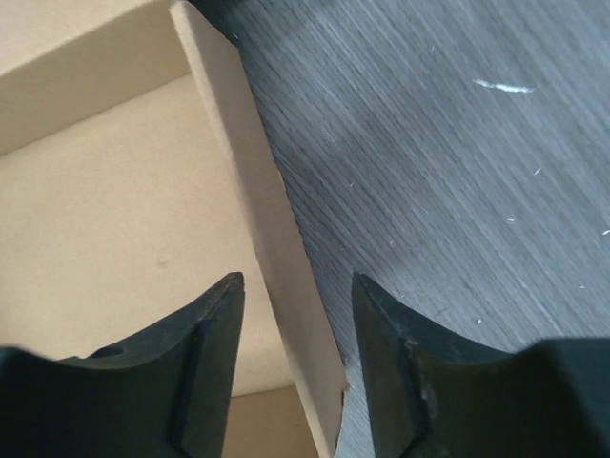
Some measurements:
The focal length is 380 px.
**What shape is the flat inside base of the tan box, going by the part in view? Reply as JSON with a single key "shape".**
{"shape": "rectangular"}

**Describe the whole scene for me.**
A tan, open-topped box or tray that looks like cardboard sits on a scuffed grey surface, with only part of it in frame. Two dark gripper fingers come in from the bottom edge, one on either side of a box wall. The box looks empty in the part that's visible.

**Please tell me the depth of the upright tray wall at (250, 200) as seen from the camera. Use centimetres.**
13.4 cm

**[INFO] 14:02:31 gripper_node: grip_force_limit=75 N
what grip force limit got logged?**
75 N

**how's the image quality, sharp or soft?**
A bit soft, low-res

